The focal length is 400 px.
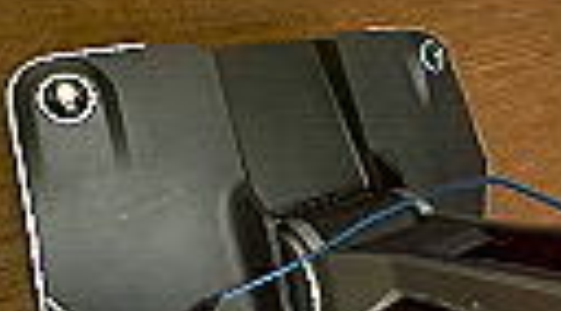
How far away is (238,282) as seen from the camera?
0.442m

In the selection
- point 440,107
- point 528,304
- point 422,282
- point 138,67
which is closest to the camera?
point 528,304

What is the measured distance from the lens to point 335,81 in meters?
0.596

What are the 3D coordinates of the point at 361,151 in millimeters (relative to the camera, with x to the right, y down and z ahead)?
(117, -7, 574)

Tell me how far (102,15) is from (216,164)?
1.000 ft

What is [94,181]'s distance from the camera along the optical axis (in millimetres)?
421

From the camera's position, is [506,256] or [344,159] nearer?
[506,256]

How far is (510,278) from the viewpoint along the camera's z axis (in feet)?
0.690

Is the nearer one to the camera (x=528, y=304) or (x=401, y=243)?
(x=528, y=304)

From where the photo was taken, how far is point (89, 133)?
42.6 cm

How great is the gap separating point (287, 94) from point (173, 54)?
0.564ft

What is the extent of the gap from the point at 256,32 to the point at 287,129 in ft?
0.654

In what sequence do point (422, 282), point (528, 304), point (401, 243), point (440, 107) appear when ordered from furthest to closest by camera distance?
point (440, 107) → point (401, 243) → point (422, 282) → point (528, 304)

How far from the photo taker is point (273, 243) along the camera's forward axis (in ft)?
1.386

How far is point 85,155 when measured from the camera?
0.421 m

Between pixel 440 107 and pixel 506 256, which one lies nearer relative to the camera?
pixel 506 256

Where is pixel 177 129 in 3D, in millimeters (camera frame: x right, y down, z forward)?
(-120, -31, 463)

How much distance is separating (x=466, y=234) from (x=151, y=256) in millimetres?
315

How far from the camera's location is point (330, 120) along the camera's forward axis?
58.7 centimetres

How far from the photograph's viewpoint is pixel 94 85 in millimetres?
433

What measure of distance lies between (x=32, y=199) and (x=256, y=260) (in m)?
0.235

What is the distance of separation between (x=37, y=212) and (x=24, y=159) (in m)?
0.054

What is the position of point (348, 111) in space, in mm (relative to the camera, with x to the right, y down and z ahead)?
(100, -65, 583)
